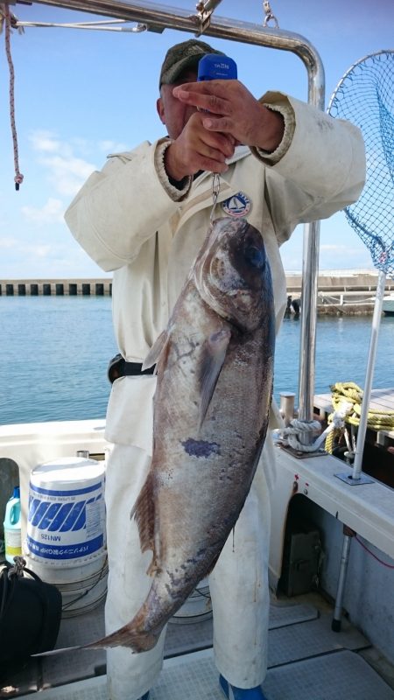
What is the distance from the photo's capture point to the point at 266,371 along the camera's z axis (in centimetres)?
190

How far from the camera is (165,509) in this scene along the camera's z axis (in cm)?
187

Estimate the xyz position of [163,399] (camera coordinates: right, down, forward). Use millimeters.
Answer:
(-126, 184, 1863)

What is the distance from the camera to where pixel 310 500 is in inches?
154

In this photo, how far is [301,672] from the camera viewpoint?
10.2ft

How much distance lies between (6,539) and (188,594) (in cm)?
273

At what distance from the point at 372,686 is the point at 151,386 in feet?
7.53

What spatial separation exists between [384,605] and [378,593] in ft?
0.27

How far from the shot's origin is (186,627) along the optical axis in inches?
140

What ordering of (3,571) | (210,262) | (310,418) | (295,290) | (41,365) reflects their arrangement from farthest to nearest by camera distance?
1. (295,290)
2. (41,365)
3. (310,418)
4. (3,571)
5. (210,262)

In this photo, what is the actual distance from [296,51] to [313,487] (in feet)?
9.55

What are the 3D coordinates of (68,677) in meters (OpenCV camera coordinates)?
(-0.79, 2.01, 3.06)

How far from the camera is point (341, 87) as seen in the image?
330 centimetres

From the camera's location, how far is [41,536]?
11.9 feet

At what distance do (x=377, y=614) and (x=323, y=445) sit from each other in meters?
1.30

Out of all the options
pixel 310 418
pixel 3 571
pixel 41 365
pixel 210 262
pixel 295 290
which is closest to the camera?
pixel 210 262

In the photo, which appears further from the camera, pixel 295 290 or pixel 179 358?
pixel 295 290

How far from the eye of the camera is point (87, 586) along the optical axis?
376cm

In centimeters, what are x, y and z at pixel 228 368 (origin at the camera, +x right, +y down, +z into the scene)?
(11, 7, 184)

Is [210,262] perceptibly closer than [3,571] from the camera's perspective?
Yes

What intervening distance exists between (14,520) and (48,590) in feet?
3.28

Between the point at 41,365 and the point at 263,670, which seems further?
the point at 41,365

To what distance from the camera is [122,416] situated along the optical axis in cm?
247
